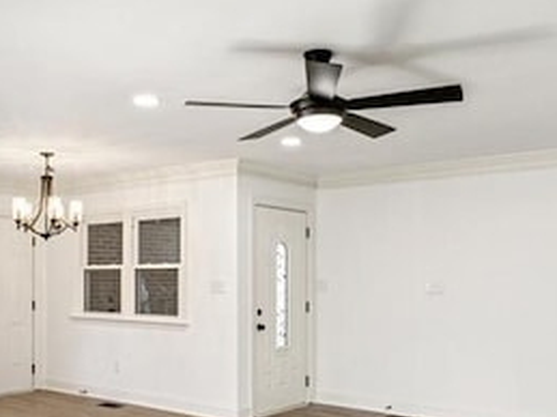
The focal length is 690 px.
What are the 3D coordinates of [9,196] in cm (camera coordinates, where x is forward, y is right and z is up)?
(801, -321, 14)

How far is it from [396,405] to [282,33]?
4.76 metres

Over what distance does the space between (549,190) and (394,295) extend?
176cm

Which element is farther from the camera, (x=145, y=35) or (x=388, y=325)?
(x=388, y=325)

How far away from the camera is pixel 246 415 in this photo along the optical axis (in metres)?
6.56

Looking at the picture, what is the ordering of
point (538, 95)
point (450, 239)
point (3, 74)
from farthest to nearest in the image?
point (450, 239) > point (538, 95) > point (3, 74)

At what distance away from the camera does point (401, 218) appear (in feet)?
23.6

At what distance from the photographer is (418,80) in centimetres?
414

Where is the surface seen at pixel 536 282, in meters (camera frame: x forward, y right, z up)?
(6.37, 2.29, -0.68)

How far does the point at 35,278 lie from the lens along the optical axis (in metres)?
8.22

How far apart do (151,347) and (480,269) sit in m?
3.43

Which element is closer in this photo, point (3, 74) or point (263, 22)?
point (263, 22)

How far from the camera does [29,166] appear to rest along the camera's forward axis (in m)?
6.89

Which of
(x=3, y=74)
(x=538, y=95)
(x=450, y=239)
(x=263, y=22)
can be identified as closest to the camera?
(x=263, y=22)

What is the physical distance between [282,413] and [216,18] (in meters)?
4.83

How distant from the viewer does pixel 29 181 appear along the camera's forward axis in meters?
7.95

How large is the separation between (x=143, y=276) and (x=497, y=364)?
372 cm

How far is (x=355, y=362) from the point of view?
7318 mm

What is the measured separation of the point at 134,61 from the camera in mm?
3702

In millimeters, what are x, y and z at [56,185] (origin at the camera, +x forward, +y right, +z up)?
(8109, -2661, 264)

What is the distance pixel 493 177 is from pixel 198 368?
3382 mm

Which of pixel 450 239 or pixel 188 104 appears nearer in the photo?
pixel 188 104

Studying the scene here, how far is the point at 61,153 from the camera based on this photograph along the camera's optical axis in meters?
6.21
